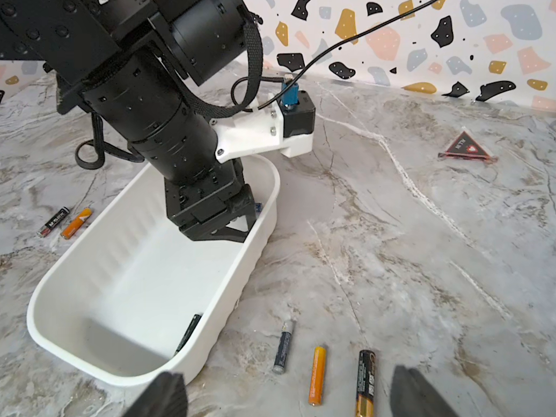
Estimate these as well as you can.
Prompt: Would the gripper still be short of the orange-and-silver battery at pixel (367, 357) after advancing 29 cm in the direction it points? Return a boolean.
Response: False

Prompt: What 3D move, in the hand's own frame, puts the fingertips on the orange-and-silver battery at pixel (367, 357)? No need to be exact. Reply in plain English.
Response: Move the gripper 6 cm right, 17 cm down and 15 cm forward.

